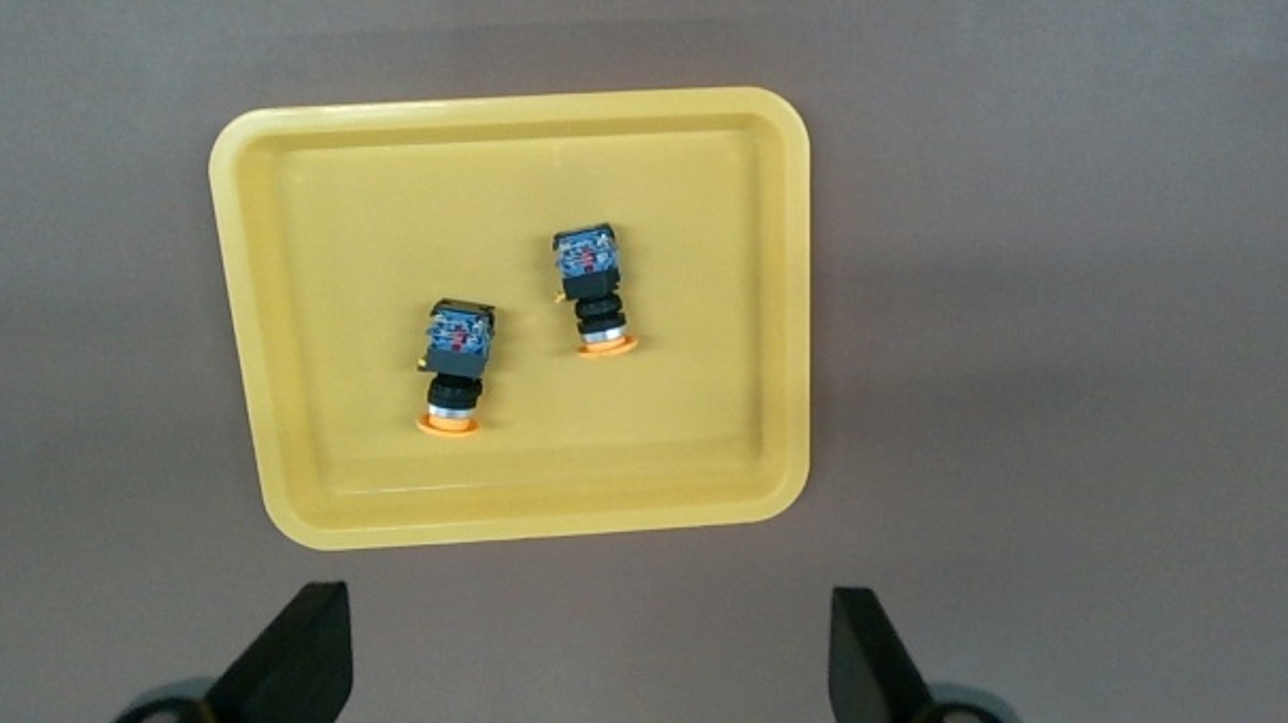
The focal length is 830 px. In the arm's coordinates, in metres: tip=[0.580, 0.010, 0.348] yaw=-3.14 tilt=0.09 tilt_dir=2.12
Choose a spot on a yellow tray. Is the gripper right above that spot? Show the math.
Yellow tray: at (362, 211)
Spot straight below the gripper: (603, 307)
Gap right in the picture: about -0.142 m
Gap up in the picture: about 0.055 m
Picture right, in the arm's axes = (cos(yaw), sin(yaw)) = (cos(-3.14), sin(-3.14)) = (-1.000, -0.002)
Picture up, in the arm's axes = (-sin(yaw), cos(yaw)) = (0.002, -1.000)
Move = gap right * picture right + gap up * picture up = -0.142 * (-1.000, -0.002) + 0.055 * (0.002, -1.000) = (0.142, -0.055) m
Target = tip + move = (0.580, 0.010) + (0.142, -0.055) = (0.722, -0.045) m
Length of the move = sqrt(0.142^2 + (-0.055)^2) = 0.152 m
Lined up (within 0.02 m)? 0.152 >= 0.02, so no
